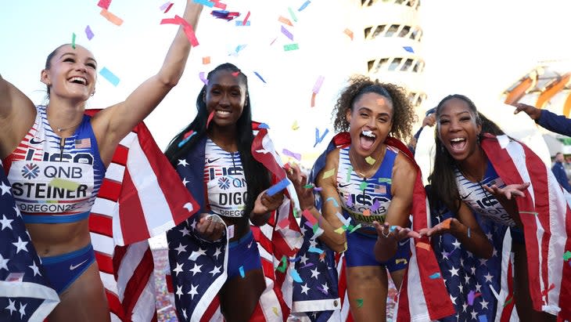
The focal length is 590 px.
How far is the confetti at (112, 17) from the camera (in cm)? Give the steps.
Edge pixels: (100, 10), (121, 24)
Actual span ≈ 13.4 cm
Span in pixels = √((121 − 100)² + (24 − 10)²) = 25 px
Depth = focal length × actual span ÷ span in pixels = 590 × 13.4 ÷ 25 = 316.2 cm
